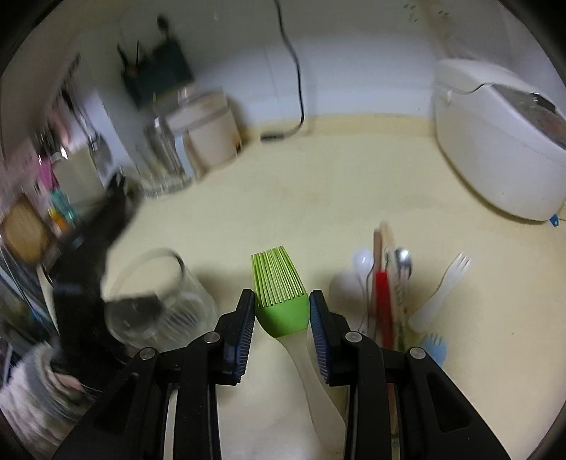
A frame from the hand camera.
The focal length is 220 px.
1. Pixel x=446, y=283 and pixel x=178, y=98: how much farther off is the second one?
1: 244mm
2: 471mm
1
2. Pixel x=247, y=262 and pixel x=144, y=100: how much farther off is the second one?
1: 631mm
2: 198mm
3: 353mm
2
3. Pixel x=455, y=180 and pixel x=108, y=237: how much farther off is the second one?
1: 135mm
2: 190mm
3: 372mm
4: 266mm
1
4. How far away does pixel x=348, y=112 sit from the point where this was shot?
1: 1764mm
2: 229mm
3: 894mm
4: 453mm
4
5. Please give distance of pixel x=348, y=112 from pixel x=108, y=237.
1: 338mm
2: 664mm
2
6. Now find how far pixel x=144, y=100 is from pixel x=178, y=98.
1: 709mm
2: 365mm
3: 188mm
3
